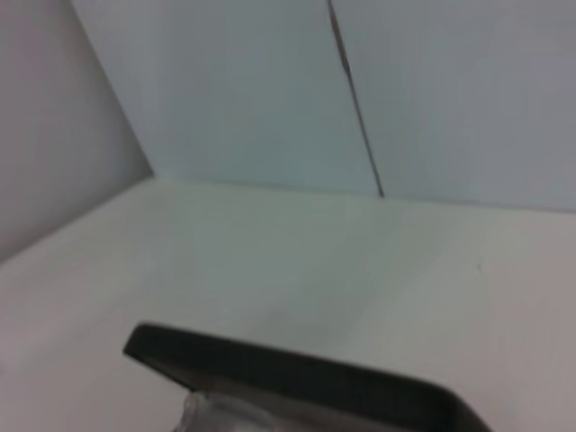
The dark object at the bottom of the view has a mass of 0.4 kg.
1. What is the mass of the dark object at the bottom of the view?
The mass of the dark object is 0.4 kg.
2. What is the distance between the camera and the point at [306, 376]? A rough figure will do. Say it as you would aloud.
Twenty centimetres.
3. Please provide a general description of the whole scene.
The photograph shows a plain white surface in front of pale panels, with a dark narrow seam between two of them. A dark object with a long straight edge enters the view from the bottom, and something shiny and translucent is partly visible beneath it.
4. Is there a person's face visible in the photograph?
No, there is no face visible in the photograph.
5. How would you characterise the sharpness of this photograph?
Soft and somewhat blurry
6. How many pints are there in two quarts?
Four pints
